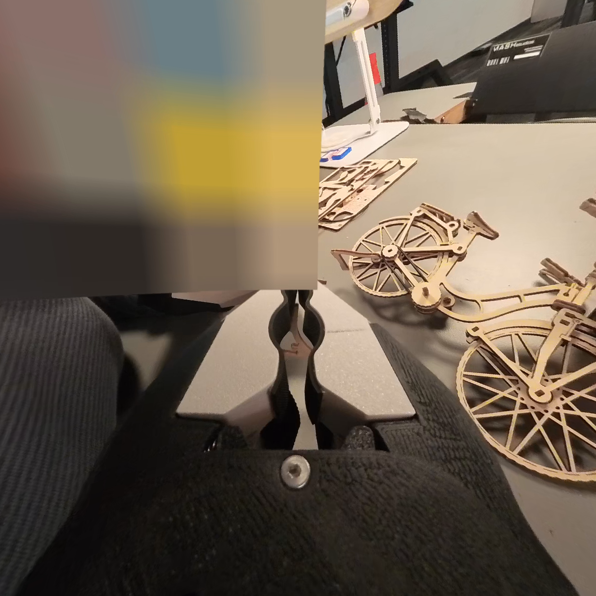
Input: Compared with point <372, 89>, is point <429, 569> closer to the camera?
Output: Yep.
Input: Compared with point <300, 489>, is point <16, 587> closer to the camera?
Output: Nope.
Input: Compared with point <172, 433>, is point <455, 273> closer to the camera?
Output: Nope.
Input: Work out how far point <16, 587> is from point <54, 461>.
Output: About 2 inches.
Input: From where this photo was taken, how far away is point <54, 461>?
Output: About 6 inches.
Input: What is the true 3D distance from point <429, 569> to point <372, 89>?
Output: About 21 inches.
